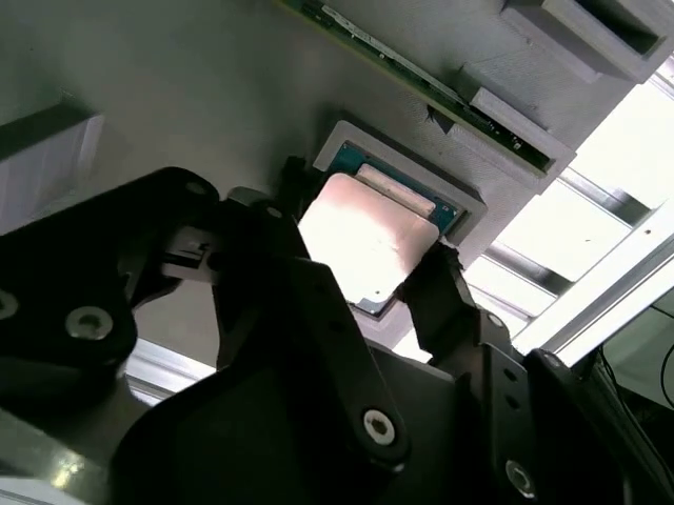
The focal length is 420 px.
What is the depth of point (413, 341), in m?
0.189
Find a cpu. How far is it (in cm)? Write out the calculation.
Pixel: (367, 234)
Endpoints: (309, 206), (408, 275)
Apparent span = √((408 - 309)² + (275 - 206)²) = 121 px
Actual span ≈ 4.3 cm
Depth = focal length · actual span / apparent span = 420 · 4.3 / 121 = 14.9 cm
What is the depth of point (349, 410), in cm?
6.2
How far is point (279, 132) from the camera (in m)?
0.139
